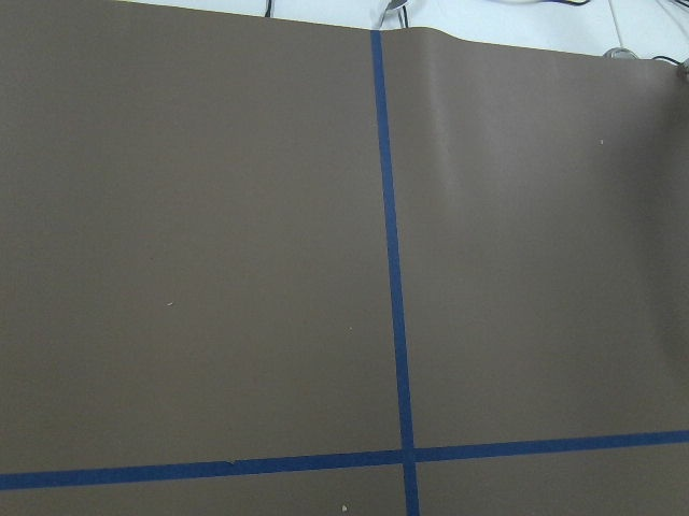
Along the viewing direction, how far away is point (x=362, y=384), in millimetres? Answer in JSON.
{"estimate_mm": 396}
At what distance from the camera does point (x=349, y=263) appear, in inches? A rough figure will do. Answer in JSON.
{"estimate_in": 17}
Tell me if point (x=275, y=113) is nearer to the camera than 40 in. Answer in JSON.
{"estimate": true}
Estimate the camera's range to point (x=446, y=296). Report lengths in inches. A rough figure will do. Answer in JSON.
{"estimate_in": 17}
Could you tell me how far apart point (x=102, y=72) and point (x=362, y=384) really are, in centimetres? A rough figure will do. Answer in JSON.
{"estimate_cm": 34}
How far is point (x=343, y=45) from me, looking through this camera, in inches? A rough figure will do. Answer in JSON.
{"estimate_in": 19}
